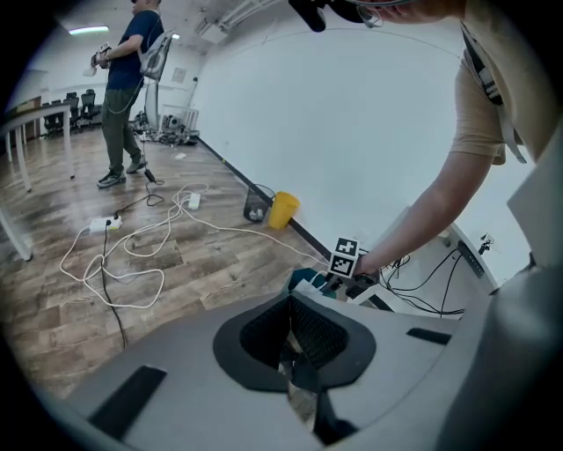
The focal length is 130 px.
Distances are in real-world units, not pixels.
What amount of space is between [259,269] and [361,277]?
629mm

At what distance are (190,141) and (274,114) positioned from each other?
2.083 meters

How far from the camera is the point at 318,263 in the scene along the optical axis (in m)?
1.102

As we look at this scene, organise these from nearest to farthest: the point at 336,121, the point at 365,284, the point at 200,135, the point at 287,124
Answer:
the point at 365,284
the point at 336,121
the point at 287,124
the point at 200,135

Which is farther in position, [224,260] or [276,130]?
[276,130]

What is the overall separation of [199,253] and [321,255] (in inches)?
38.99

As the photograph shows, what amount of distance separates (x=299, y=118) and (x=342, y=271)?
4.548ft

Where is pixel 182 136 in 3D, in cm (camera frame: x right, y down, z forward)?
(-214.7, -181.7, 201.9)

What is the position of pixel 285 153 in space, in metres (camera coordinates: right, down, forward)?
(-0.018, -0.724, 1.269)

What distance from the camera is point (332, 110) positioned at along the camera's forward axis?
2.957ft

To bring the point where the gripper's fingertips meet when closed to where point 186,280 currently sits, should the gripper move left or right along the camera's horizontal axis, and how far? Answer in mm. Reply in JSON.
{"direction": "left", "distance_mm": 517}

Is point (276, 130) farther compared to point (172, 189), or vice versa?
point (276, 130)

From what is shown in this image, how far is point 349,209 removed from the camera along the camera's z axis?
1.000 m

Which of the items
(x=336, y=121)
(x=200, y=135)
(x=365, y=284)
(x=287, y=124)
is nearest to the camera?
(x=365, y=284)

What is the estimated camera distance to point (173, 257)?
59.9 cm

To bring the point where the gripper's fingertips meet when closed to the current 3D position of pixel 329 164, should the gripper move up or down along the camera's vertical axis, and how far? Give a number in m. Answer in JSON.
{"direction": "up", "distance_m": 0.556}

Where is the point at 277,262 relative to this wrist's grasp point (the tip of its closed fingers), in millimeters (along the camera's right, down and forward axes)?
(-77, 222, 819)

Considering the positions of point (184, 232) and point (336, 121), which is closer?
point (184, 232)

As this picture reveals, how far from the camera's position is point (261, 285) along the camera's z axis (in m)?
0.737

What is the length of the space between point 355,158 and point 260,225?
95.9 centimetres

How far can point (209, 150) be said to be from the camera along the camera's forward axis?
7.352 ft

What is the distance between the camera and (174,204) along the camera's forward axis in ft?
2.897

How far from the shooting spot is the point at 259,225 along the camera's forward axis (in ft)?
3.849

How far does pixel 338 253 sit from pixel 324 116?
1208mm

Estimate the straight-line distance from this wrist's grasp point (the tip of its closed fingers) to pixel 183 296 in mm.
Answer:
684

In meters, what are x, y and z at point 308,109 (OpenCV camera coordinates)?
(0.198, -1.083, 1.020)

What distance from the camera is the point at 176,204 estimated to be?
35.11 inches
